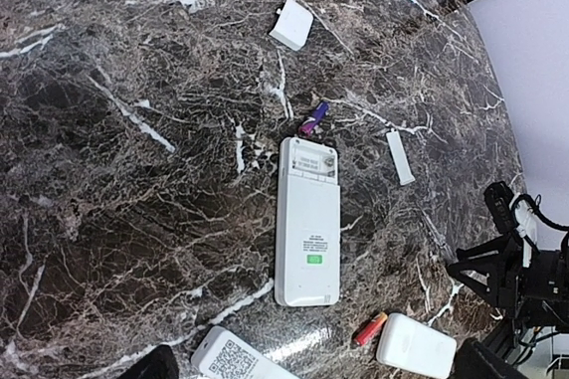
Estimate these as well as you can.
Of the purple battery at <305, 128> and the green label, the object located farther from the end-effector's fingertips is the purple battery.
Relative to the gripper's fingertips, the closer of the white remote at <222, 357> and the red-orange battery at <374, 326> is the white remote.
